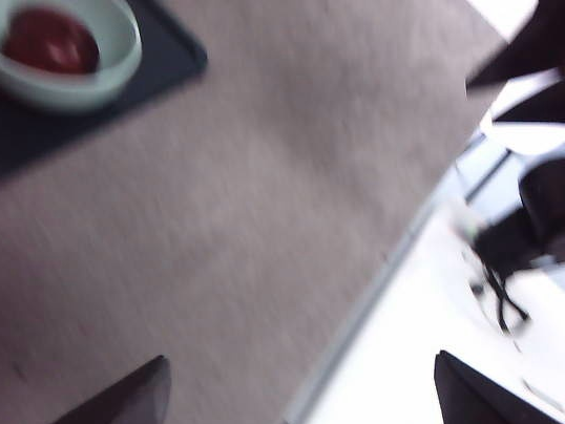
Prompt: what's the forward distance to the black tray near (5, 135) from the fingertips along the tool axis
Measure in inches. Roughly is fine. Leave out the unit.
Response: 10

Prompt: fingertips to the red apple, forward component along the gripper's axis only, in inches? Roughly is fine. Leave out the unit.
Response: 10

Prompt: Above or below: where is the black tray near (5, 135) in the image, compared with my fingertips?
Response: above

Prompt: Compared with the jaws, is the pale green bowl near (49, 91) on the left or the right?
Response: left

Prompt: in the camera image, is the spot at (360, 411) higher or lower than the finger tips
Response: lower

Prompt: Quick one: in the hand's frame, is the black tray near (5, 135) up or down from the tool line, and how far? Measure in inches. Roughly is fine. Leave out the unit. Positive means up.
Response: 1

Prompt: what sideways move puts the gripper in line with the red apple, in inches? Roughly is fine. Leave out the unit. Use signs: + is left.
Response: 7

